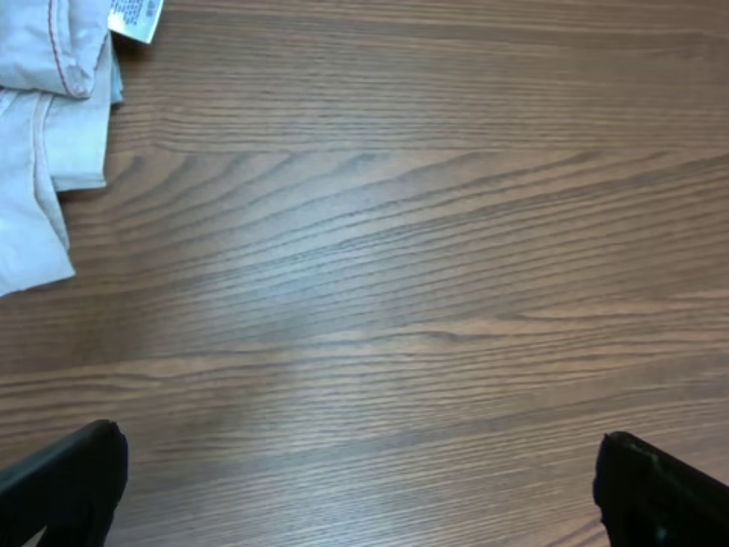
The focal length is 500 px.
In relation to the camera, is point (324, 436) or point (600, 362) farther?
point (600, 362)

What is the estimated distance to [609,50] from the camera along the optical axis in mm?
395

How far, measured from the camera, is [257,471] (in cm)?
31.0

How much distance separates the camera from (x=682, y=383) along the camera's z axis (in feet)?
1.34

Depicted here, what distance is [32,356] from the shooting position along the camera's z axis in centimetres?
27.7

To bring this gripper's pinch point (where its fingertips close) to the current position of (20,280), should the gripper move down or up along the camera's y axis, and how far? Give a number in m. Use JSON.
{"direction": "up", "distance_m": 0.031}

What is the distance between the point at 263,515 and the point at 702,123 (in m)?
0.47

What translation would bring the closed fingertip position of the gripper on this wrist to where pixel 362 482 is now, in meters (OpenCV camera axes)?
(-0.001, 0.106, 0.234)

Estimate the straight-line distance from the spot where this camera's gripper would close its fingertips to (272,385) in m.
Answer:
0.23

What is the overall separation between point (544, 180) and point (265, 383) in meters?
0.25

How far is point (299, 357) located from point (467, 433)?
0.13 metres

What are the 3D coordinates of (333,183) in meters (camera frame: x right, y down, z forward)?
(-0.021, -0.060, 0.328)

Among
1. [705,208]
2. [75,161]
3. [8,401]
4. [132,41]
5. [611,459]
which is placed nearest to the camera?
[611,459]

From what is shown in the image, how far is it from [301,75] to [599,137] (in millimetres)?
238

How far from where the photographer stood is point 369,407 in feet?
1.09

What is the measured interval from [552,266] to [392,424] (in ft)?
0.55

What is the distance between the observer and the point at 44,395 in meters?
0.28

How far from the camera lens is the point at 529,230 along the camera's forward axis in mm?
369

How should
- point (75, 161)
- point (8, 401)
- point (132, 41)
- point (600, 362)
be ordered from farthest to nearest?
point (600, 362), point (132, 41), point (8, 401), point (75, 161)

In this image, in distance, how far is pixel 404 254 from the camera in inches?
13.43

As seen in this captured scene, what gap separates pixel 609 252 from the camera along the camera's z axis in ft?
1.28

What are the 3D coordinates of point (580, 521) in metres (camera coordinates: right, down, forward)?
(0.167, 0.191, 0.376)

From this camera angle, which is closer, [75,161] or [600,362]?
[75,161]

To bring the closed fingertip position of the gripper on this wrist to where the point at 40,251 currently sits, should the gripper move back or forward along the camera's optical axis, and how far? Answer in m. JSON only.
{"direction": "forward", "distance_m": 0.144}

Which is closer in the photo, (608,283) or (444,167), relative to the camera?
(444,167)

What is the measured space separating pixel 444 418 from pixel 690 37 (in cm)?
38.5

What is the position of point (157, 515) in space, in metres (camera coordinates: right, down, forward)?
(-0.124, 0.145, 0.293)
